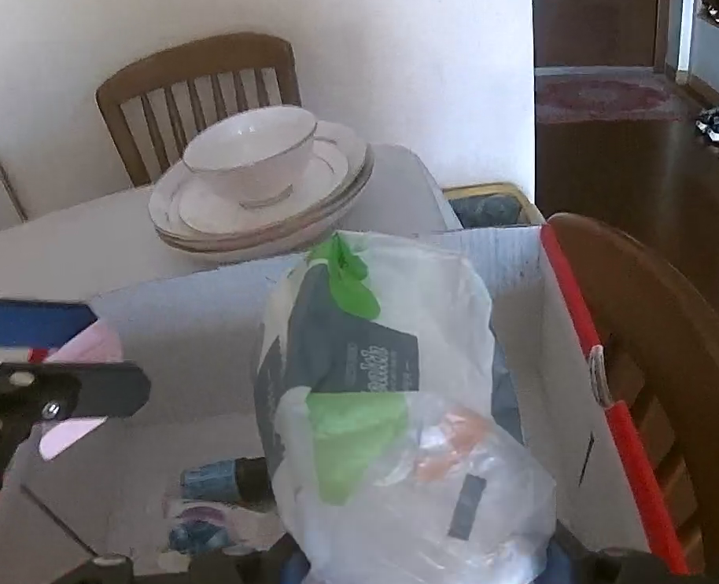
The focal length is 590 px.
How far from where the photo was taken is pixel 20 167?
129.9 centimetres

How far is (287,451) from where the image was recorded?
0.362 ft

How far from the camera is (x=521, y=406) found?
32.5cm

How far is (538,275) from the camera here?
0.970 ft

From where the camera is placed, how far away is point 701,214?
170.0cm

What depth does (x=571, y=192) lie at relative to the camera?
1.898 metres

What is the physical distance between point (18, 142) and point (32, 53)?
24.0cm

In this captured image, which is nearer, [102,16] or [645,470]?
[645,470]

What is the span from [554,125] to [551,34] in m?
0.686

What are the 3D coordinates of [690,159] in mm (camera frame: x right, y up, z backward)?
(1249, 565, -1978)

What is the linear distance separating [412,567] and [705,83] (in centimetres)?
301.5

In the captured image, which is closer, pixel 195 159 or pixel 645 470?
pixel 645 470

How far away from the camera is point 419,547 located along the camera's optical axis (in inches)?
3.96

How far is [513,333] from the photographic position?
1.058 feet

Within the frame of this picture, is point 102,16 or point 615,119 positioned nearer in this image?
point 102,16

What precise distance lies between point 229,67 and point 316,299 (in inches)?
44.04

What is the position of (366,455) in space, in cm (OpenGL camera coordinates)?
(0.1, -3.0, -10.5)
